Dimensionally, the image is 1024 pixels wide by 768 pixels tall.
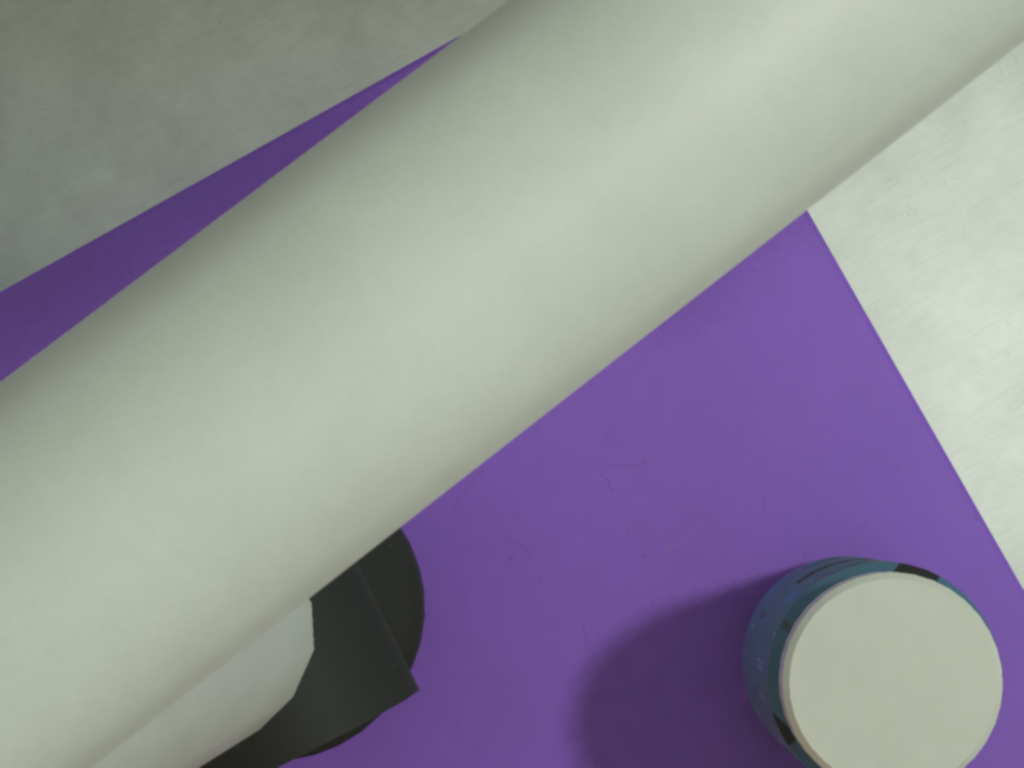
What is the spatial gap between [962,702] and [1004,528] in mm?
1035

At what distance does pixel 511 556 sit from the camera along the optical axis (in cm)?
93.9

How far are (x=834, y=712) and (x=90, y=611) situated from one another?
1.456ft

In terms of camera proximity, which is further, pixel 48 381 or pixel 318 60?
pixel 318 60

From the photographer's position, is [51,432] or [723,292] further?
[723,292]

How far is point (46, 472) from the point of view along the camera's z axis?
0.413 metres

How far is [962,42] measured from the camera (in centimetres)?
44.4

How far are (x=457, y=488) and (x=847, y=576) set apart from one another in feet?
0.551

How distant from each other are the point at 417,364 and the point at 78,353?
5.7 centimetres

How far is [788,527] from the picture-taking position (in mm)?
939

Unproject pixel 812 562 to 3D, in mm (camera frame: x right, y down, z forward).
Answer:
(109, 64, 929)

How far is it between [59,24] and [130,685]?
1484mm

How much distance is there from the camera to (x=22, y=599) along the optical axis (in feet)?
1.342

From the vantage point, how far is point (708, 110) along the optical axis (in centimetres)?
42.7

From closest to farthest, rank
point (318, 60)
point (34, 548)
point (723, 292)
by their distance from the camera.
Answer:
point (34, 548)
point (723, 292)
point (318, 60)

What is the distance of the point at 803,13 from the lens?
1.406 feet

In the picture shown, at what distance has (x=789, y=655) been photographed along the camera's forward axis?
0.818 metres

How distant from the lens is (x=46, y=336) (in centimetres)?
94.3

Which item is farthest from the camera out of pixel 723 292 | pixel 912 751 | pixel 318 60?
pixel 318 60

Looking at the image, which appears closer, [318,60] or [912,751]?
[912,751]

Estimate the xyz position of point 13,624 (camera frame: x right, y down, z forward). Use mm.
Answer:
(-79, 38, 408)

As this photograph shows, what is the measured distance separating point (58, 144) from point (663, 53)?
1.466 meters

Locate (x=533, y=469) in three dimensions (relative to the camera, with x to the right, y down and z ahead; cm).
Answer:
(0.8, 3.1, 94.1)
